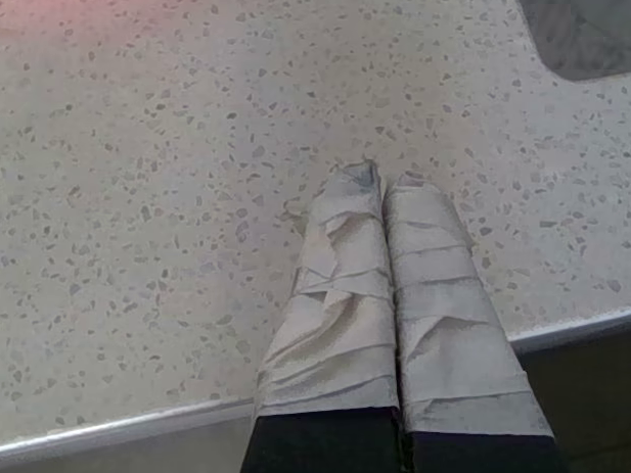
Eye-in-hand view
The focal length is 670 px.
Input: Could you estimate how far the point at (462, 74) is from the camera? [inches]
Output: Around 11.4 inches
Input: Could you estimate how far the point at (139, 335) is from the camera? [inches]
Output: Around 10.2 inches
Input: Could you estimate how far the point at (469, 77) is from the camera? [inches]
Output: Around 11.4 inches
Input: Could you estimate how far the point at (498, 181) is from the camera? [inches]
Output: Around 10.9 inches
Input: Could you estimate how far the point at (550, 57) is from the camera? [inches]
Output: Around 11.5 inches
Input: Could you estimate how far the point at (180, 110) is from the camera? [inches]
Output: Around 11.2 inches
